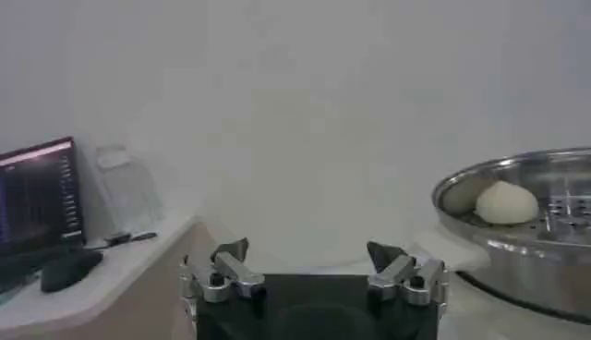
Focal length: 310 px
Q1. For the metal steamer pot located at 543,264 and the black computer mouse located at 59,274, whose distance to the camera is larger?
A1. The black computer mouse

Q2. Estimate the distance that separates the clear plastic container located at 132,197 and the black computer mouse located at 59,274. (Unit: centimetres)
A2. 25.2 cm

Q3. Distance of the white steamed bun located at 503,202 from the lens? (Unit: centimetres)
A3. 43.6 cm

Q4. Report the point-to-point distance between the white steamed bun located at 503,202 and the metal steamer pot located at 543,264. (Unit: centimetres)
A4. 20.1 cm

